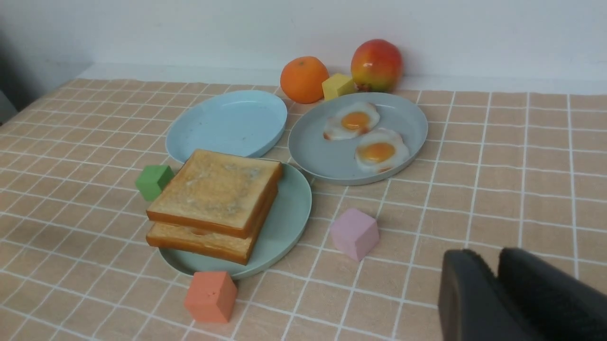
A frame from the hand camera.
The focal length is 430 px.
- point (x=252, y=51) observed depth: 768 mm
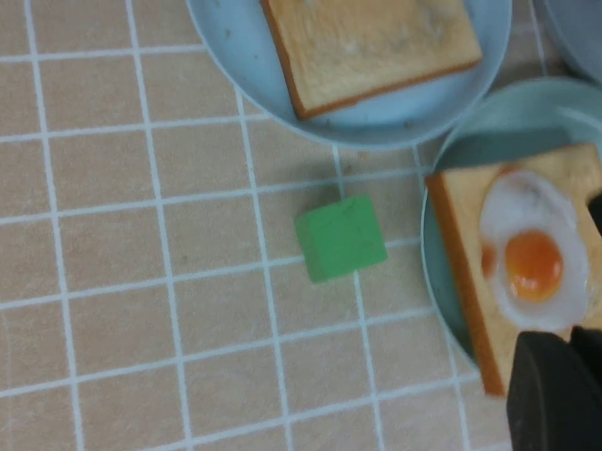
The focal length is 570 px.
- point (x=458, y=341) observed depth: 297 mm
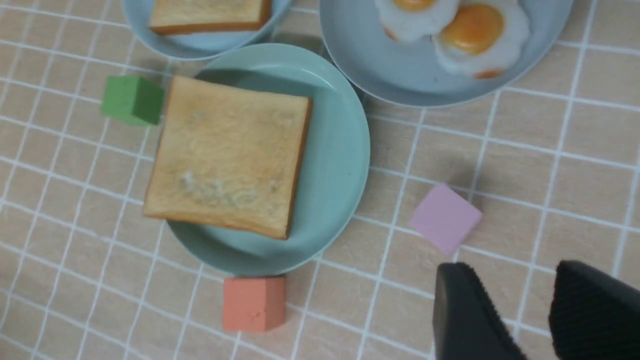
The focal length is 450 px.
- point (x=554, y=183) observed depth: 310 mm
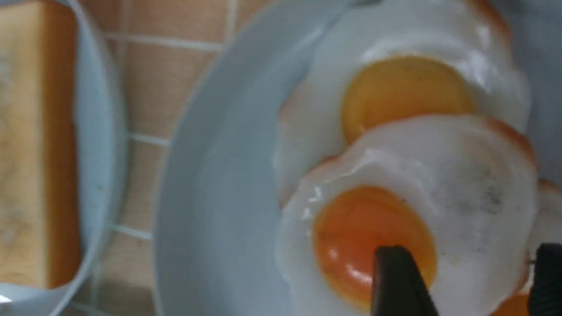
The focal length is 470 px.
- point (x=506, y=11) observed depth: 137 mm
